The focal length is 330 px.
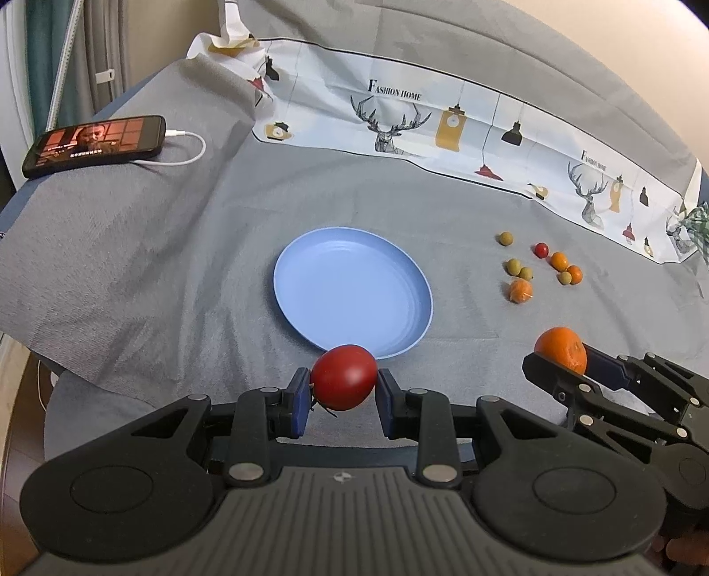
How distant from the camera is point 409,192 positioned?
0.579 m

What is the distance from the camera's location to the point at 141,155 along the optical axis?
25.1cm

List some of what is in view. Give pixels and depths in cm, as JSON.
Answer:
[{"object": "deer-printed white sheet", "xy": [443, 124], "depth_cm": 67.4}, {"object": "black smartphone", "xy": [95, 144], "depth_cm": 23.1}, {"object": "scattered small fruits", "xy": [526, 273], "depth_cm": 50.4}, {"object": "round pale-blue plastic plate", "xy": [309, 283], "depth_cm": 39.9}]

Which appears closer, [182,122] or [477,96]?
[182,122]

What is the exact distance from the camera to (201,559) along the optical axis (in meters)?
0.035

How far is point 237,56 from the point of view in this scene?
0.470m

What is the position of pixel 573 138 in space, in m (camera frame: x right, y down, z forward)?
(0.610, -0.424, 0.651)

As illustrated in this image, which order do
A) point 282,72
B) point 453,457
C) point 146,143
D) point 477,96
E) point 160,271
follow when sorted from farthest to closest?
1. point 477,96
2. point 282,72
3. point 160,271
4. point 146,143
5. point 453,457

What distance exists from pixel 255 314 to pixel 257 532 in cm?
32.8

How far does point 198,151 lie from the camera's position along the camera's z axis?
0.304 meters

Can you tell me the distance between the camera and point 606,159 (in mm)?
677

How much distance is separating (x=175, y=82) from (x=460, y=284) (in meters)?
0.507

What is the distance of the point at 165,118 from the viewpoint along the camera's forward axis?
1.008ft

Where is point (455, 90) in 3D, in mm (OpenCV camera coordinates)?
(250, -468, 614)

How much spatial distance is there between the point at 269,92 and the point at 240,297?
1.542ft

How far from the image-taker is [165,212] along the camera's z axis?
29.2cm

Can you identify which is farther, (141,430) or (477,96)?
(477,96)

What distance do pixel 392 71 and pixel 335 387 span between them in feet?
2.284
